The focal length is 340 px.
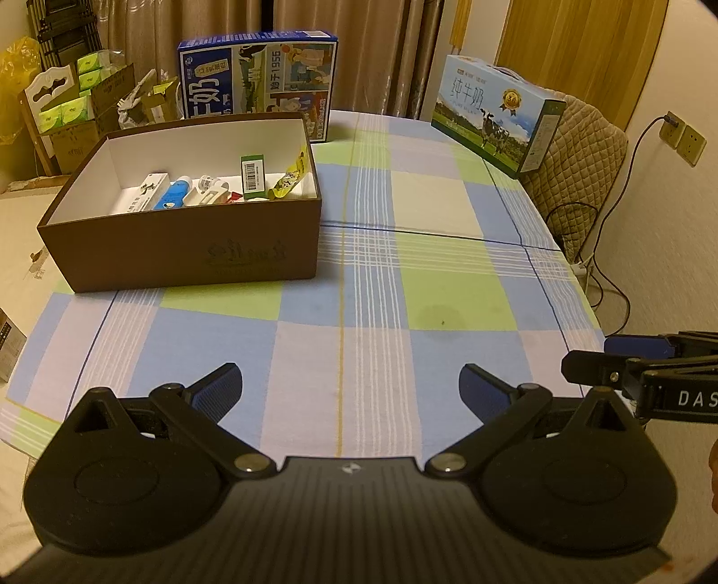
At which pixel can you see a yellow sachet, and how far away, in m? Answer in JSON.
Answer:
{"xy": [290, 178], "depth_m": 0.439}

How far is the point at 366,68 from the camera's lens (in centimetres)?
141.0

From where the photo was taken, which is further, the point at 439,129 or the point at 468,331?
the point at 439,129

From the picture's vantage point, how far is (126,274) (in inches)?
13.21

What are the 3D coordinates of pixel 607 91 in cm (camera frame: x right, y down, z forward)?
(74.5, -55.9, 63.0)

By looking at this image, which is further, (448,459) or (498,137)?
(498,137)

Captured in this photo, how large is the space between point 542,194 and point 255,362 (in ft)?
3.008

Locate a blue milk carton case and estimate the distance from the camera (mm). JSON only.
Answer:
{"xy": [258, 81], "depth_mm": 493}

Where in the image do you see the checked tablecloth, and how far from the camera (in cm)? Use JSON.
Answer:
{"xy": [404, 279], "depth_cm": 42.4}

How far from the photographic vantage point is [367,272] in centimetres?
42.3

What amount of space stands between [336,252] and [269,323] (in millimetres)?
139

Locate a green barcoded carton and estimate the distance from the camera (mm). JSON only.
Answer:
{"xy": [252, 175], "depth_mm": 395}

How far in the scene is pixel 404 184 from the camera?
57.1 centimetres

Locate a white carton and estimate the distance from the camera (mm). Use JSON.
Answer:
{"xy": [146, 192], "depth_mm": 441}

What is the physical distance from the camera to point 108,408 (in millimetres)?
66

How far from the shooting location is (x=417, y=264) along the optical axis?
0.444m

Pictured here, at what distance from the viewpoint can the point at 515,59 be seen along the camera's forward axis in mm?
632

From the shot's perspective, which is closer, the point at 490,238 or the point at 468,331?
the point at 468,331

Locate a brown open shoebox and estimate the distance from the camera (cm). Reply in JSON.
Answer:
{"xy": [189, 252], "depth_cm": 33.4}

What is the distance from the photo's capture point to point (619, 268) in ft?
2.531

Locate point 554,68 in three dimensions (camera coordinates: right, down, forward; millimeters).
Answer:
(541, -571, 624)

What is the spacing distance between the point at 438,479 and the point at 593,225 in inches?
46.21

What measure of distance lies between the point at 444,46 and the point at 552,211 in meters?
0.835
